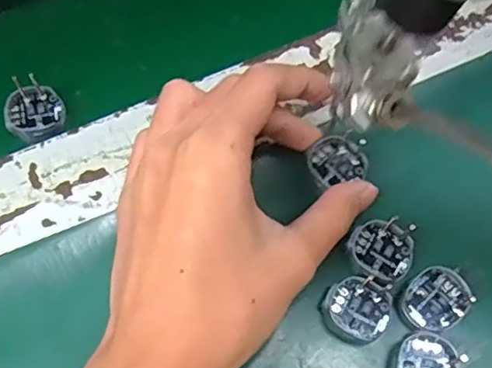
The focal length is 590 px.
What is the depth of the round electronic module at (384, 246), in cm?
25.9
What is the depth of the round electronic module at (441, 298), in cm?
25.3
